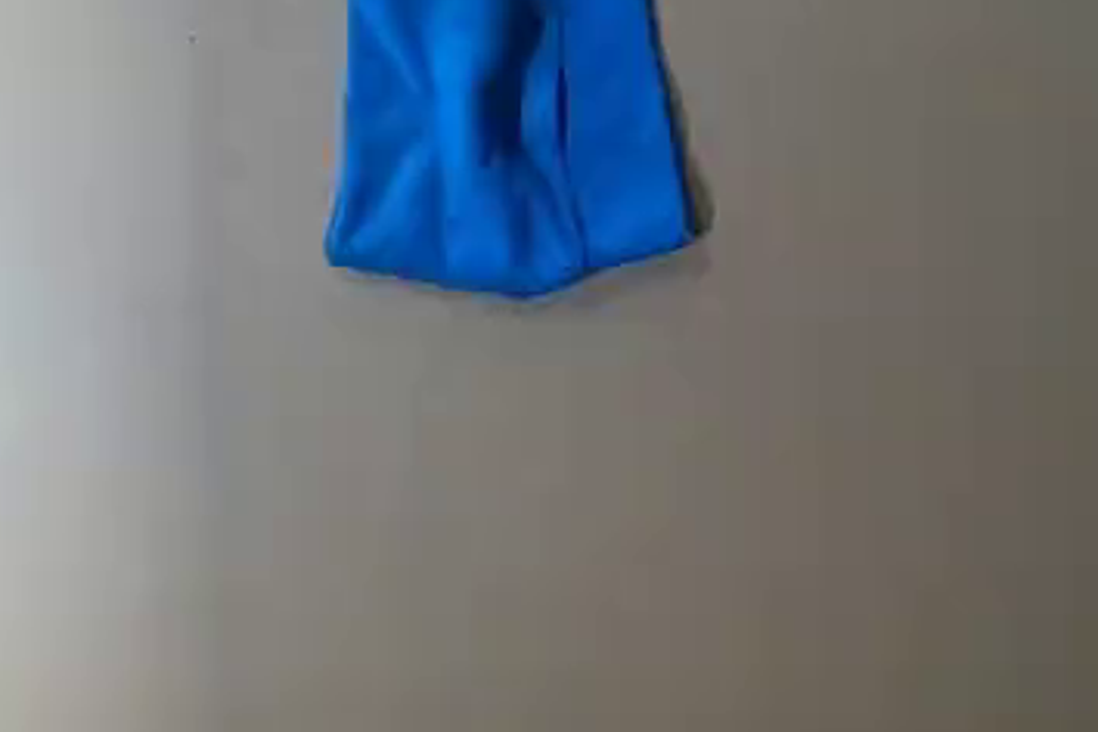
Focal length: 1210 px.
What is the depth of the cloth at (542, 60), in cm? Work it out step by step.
Physical size ≈ 13.7 cm
Endpoints: (349, 89), (656, 44)
Apparent size = sqrt((656 - 349)^2 + (89 - 44)^2) = 310 px
Distance = focal length * physical size / apparent size = 1210 * 13.7 / 310 = 53.5 cm
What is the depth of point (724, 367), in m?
0.571
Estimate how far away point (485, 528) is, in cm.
59.2
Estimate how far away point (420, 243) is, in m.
0.540
